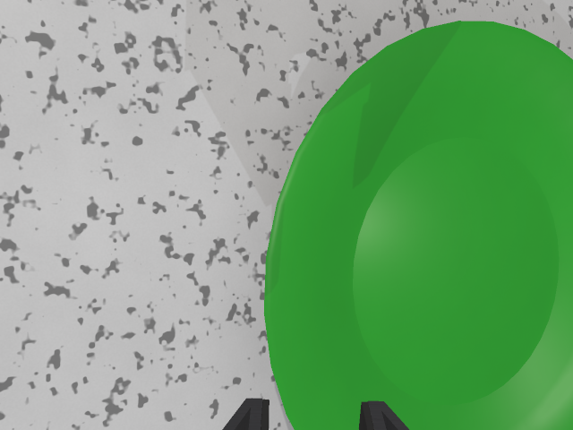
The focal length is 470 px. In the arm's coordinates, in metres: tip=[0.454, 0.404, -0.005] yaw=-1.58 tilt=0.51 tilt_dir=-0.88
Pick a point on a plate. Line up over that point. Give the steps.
Plate: at (460, 242)
Where the gripper would land: (253, 357)
Offset right in the picture ≈ 0.107 m
Offset up in the picture ≈ 0.047 m
Picture right, in the arm's axes = (cos(yaw), sin(yaw)) = (cos(-1.58), sin(-1.58)) = (-0.009, -1.000)
Picture up, in the arm's axes = (-sin(yaw), cos(yaw)) = (1.000, -0.009)
Move = offset right × picture right + offset up × picture up = 0.107 × (-0.009, -1.000) + 0.047 × (1.000, -0.009) = (0.046, -0.107) m
Goal = tip + move = (0.454, 0.404) + (0.046, -0.107) = (0.500, 0.297) m
Distance to move = √(0.046² + (-0.107)²) = 0.116 m
Already lined up (within 0.02 m)? 0.116 ≥ 0.02, so no
